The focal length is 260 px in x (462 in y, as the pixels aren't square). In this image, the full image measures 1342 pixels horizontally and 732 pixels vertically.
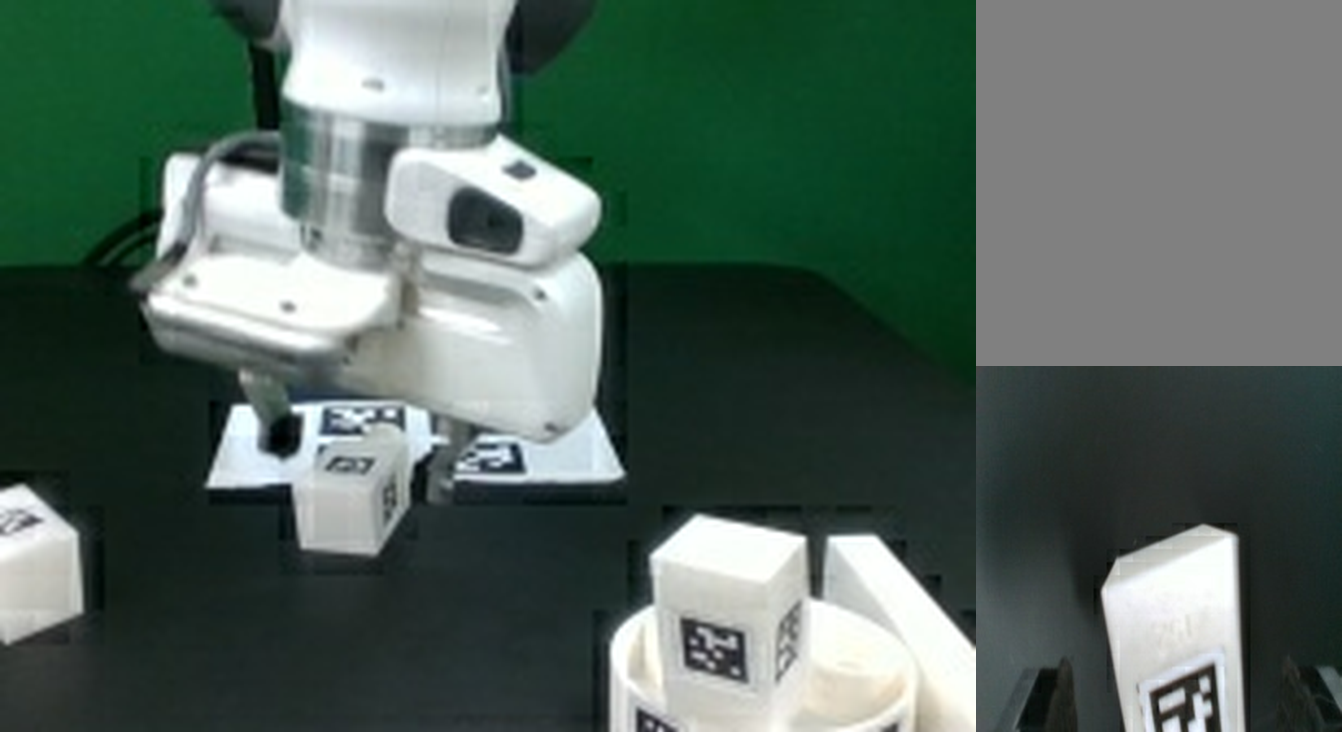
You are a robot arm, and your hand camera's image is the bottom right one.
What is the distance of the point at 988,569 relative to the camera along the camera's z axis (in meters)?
0.094

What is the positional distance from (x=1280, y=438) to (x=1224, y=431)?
0.072 ft

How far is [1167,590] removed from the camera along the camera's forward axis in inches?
2.68

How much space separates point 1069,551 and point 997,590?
0.091ft

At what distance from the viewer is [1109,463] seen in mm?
92

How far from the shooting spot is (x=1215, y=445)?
0.312 feet

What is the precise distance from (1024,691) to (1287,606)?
0.103 metres

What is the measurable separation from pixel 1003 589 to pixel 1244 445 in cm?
9.5

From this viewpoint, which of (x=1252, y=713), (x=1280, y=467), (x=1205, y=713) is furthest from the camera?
(x=1252, y=713)

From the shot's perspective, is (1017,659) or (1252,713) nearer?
(1017,659)

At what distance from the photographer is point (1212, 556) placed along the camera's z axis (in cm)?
6.8

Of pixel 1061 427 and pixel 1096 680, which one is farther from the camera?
pixel 1096 680

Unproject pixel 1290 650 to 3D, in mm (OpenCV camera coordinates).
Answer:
(59, 27, 119)

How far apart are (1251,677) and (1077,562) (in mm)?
82

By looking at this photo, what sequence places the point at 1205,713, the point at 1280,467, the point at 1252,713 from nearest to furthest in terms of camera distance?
the point at 1205,713 → the point at 1280,467 → the point at 1252,713

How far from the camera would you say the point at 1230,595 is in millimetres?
71

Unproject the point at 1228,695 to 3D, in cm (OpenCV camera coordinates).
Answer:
(2.0, 2.5, 7.8)

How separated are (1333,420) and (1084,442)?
0.306 ft

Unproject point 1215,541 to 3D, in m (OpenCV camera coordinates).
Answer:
(0.014, -0.001, 0.068)

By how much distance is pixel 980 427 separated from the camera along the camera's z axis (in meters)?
0.084

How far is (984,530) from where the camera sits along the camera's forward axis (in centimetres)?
9.1

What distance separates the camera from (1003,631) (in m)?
0.099

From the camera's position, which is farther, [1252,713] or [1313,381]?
[1252,713]
